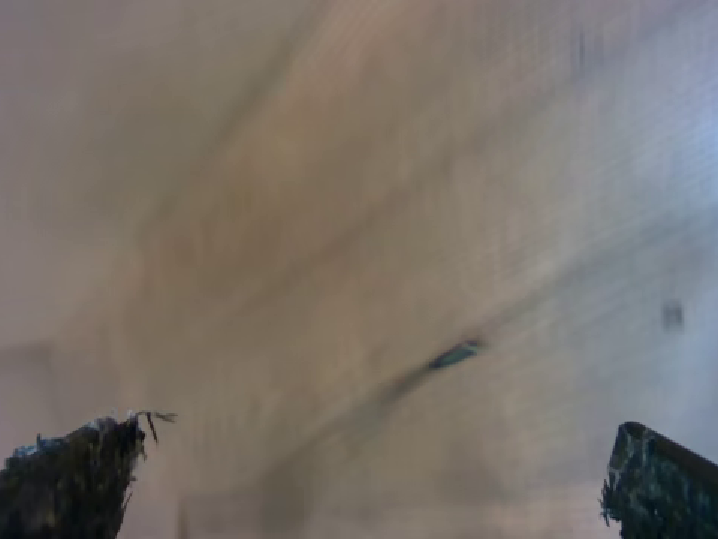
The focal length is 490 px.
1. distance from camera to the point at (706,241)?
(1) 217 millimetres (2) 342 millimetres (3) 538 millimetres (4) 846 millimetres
(1) 217 millimetres
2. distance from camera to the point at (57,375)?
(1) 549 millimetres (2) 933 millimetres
(2) 933 millimetres
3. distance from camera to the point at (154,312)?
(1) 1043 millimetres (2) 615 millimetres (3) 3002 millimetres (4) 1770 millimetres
(2) 615 millimetres
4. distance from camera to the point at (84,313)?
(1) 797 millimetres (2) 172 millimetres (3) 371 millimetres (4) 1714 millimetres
(1) 797 millimetres
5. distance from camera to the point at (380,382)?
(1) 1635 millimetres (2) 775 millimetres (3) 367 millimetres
(3) 367 millimetres
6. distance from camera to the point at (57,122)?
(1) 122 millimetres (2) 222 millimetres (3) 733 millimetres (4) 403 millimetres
(4) 403 millimetres
